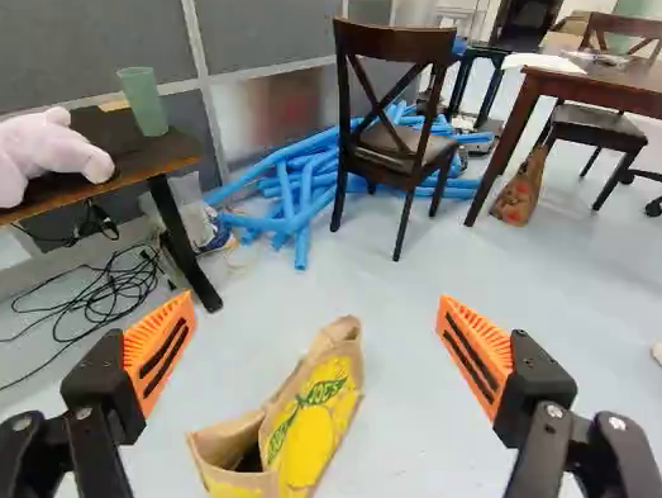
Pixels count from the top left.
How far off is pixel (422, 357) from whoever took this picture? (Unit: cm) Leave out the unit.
109.9

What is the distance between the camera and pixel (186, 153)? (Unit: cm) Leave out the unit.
78.8

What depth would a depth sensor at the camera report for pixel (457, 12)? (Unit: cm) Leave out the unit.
633.4

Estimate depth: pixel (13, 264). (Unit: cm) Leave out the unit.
114.1

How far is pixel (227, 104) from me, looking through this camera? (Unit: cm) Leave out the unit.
139.0

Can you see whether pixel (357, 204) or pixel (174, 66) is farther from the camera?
pixel (357, 204)

